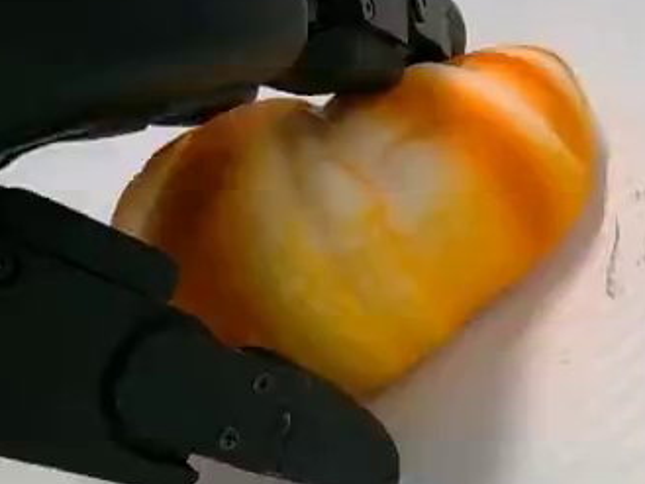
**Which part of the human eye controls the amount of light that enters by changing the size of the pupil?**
The iris

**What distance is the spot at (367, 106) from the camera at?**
Approximately 14.4 centimetres.

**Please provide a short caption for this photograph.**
Robotic gripper around a glossy orange-and-white object

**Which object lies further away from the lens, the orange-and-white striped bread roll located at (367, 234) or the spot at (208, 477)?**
It's the spot at (208, 477).

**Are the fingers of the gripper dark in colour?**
Yes, the fingers of the gripper are black.

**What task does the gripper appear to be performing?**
Grasping a bread-like object

